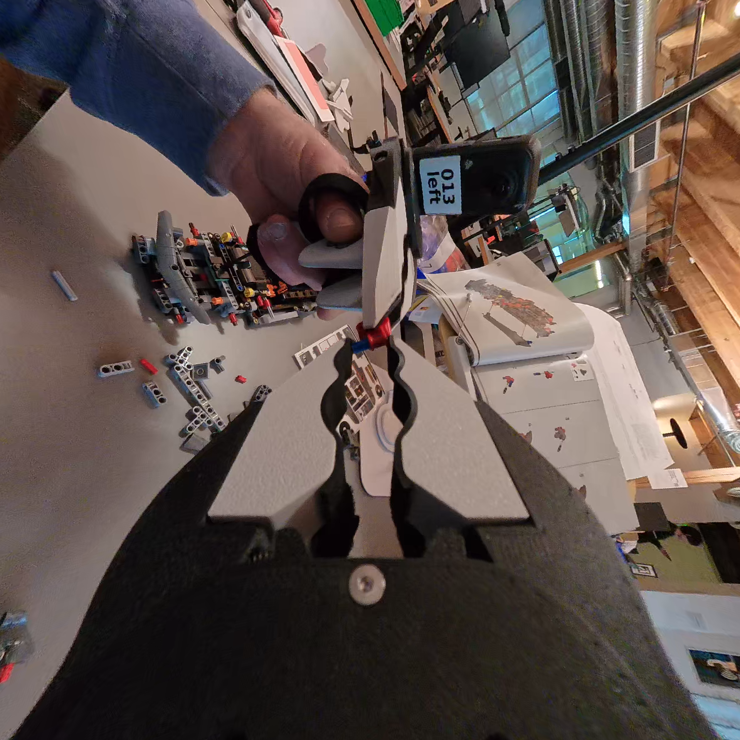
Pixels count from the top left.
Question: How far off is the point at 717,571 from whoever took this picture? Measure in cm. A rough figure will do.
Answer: Maybe 499 cm.

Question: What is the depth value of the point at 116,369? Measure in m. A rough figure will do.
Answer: It's roughly 0.25 m from the lens.

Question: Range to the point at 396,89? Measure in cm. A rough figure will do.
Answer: Looks like 151 cm.

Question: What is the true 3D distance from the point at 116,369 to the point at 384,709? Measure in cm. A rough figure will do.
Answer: Somewhere around 30 cm.

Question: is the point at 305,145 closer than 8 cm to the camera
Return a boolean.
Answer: false

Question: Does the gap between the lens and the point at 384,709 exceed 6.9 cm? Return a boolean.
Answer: false

